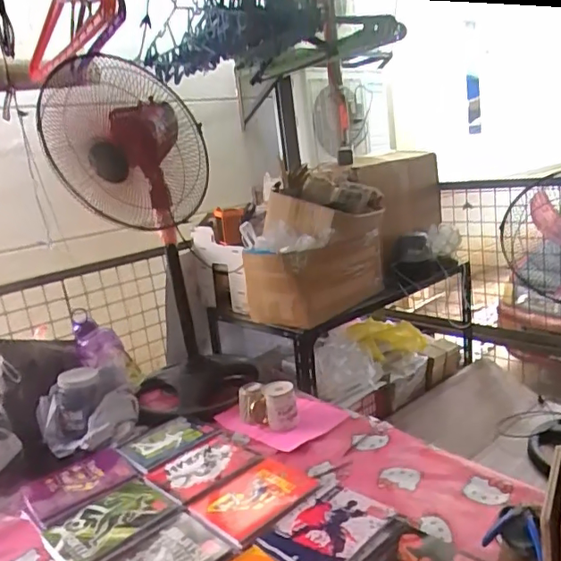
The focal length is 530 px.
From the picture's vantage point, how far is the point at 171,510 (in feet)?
3.115

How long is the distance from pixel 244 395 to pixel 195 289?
19.56 inches

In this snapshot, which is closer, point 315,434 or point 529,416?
point 315,434

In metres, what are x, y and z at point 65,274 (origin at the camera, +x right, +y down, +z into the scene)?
(-0.612, -0.017, 1.510)

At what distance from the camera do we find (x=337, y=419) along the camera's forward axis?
4.042ft

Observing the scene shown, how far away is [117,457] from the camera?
3.732 ft

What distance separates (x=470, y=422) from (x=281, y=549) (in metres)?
1.051

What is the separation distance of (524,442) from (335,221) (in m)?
0.870

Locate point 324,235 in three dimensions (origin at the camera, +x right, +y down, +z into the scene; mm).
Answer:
(121, -123, 1445)

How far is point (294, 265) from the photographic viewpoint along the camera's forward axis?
4.462 ft

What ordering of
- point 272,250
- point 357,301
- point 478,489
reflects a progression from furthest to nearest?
1. point 357,301
2. point 272,250
3. point 478,489

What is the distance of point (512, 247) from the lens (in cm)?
174.2

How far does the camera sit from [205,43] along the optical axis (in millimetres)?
1336

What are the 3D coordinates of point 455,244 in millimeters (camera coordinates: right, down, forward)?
(613, -127, 1861)

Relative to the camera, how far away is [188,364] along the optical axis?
148.4 centimetres

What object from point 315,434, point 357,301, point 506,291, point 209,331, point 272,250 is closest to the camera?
point 315,434

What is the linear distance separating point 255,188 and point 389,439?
2.014 metres

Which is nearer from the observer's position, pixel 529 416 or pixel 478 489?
pixel 478 489

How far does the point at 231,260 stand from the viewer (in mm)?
1564

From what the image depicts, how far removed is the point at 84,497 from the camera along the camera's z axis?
3.373 ft

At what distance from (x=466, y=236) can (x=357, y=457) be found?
1058 millimetres

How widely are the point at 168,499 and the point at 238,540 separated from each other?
0.609ft
